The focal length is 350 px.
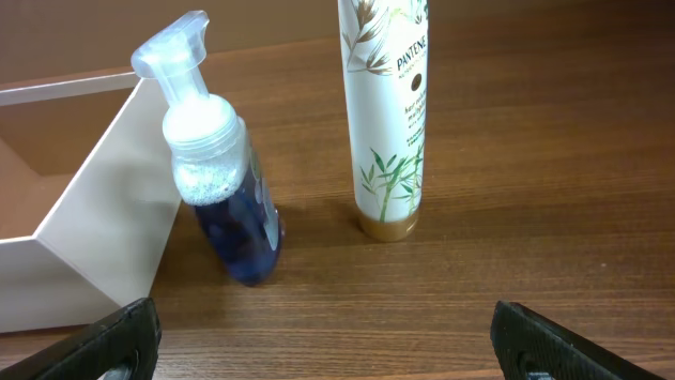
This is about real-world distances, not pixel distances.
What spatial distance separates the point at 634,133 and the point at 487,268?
22.0cm

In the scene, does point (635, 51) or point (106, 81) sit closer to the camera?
point (106, 81)

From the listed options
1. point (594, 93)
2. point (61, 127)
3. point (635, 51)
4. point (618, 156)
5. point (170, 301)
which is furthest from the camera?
point (635, 51)

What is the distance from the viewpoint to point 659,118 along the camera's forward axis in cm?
33.8

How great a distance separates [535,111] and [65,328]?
0.464 metres

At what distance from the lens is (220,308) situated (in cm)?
25.0

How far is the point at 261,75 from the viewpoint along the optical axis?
0.493 metres

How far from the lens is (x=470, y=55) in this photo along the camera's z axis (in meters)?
0.466

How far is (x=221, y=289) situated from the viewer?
0.262 meters

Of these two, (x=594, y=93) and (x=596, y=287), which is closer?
(x=596, y=287)

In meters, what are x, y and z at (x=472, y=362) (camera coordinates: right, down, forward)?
(0.081, 0.103, 0.207)

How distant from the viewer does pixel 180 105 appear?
18.3cm

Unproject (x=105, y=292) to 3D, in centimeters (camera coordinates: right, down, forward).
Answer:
(-15.0, 6.7, 22.2)

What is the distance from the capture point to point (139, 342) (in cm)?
8.3

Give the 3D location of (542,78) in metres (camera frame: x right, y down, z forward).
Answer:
(0.242, -0.131, 0.408)

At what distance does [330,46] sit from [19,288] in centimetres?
46.7

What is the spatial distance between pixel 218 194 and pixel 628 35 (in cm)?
56.0

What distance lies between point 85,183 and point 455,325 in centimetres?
24.9

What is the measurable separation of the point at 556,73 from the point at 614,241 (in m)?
0.247

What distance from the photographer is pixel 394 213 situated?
9.68 inches

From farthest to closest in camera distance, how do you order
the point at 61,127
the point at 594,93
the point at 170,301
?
the point at 594,93 > the point at 61,127 > the point at 170,301

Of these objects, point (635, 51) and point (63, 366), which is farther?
point (635, 51)

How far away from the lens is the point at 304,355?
22.1cm
